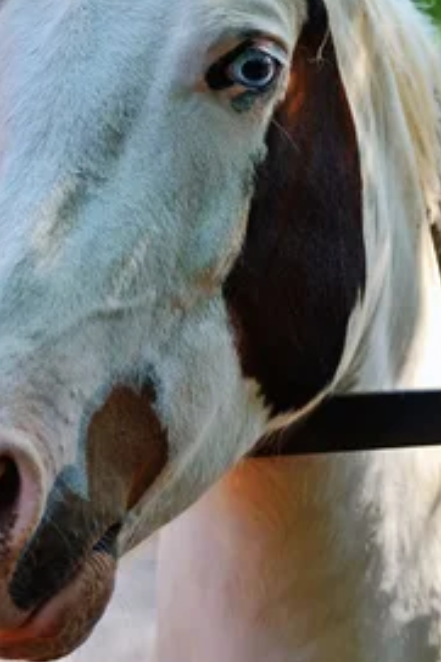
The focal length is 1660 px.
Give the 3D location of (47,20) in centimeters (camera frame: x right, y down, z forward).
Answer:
(-18, -32, 173)

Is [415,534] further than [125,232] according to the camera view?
Yes

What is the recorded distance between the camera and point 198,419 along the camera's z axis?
5.48ft

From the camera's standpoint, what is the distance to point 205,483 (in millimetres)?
1715

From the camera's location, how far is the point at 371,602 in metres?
1.99

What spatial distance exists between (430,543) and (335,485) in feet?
0.58

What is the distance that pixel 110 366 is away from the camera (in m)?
1.56

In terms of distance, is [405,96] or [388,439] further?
[405,96]

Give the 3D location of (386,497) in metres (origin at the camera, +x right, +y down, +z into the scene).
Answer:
(0.20, 0.20, 2.02)

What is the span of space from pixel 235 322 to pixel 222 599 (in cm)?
44

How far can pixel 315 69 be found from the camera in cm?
188

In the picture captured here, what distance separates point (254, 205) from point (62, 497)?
44 centimetres

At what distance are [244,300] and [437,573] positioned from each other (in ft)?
1.69

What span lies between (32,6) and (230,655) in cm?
81

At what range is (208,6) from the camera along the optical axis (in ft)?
5.64

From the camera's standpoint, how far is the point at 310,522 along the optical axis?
1.96 m

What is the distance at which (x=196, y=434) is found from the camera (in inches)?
65.8

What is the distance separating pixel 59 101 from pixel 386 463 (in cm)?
66

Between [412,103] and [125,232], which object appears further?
[412,103]

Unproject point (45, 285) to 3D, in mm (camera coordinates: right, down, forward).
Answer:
(-162, -42, 1524)

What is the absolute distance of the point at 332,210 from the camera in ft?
6.09
